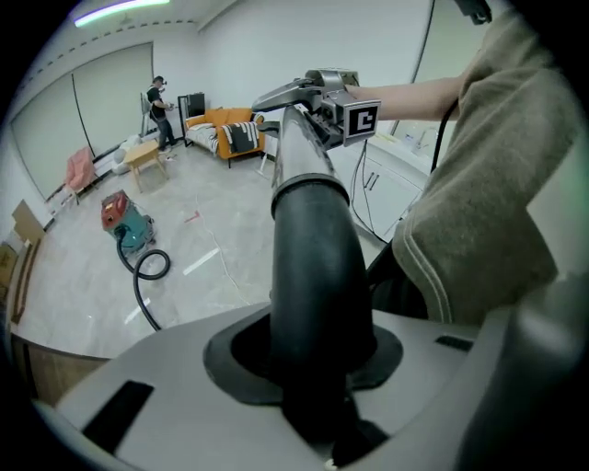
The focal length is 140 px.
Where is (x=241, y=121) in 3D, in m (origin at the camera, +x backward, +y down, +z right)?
(-1.511, -1.545, -0.756)

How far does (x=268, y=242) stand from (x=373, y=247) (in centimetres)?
91.3

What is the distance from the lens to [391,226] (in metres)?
0.884

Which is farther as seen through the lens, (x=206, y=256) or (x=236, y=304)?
(x=206, y=256)

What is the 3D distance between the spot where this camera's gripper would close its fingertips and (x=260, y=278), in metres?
0.824

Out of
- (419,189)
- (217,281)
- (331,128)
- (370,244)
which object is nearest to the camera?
(331,128)

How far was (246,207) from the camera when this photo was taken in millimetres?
1254

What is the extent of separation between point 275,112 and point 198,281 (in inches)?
79.11

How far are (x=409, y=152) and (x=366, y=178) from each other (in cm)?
49.7

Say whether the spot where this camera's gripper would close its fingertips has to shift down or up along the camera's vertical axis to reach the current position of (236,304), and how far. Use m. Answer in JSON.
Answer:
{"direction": "down", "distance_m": 0.360}

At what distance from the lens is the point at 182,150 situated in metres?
2.038

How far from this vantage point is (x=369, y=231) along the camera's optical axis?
1035mm

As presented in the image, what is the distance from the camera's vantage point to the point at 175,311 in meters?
0.620

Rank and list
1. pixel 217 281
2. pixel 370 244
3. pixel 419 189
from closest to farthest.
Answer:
pixel 419 189 < pixel 217 281 < pixel 370 244

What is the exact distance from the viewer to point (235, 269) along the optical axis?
34.26 inches

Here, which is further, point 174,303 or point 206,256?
point 206,256

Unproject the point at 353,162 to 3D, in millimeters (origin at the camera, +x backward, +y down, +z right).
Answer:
(-828, -485, 376)

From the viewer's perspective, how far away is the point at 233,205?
1244 mm

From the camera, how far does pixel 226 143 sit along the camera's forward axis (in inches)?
55.09

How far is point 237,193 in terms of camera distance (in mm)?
1364

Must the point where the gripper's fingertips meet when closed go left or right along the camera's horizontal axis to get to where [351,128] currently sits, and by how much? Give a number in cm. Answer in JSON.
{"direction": "right", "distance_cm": 7.2}

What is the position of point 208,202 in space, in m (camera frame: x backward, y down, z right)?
(-1.221, -0.320, -0.875)

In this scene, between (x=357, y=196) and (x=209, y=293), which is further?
(x=357, y=196)

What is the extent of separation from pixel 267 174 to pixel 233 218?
2.806 feet

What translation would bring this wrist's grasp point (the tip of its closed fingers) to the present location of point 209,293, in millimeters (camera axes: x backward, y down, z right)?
(-629, 310, -549)

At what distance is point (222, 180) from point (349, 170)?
1.405 m

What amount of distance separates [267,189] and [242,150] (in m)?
0.690
